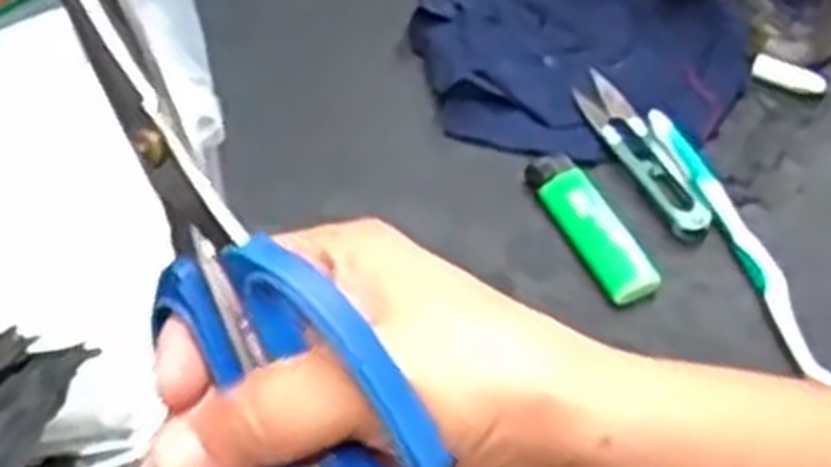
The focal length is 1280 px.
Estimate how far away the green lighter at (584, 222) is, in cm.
56.2
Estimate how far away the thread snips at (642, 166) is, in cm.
59.5
